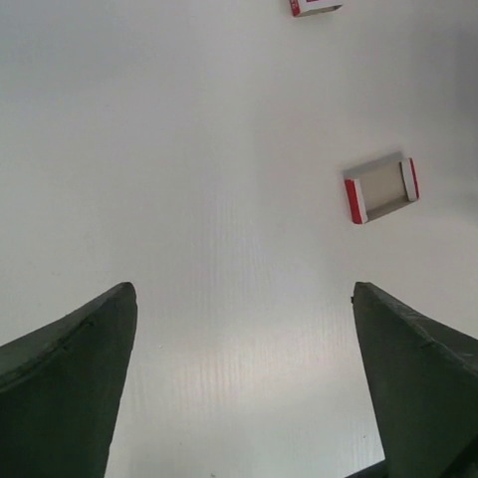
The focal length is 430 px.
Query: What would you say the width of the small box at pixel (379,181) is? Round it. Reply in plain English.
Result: The real-world width of the small box at pixel (379,181) is close to 5 cm.
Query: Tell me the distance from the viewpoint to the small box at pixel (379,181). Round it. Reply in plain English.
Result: Relative to the camera, the small box at pixel (379,181) sits at a depth of 36 cm.
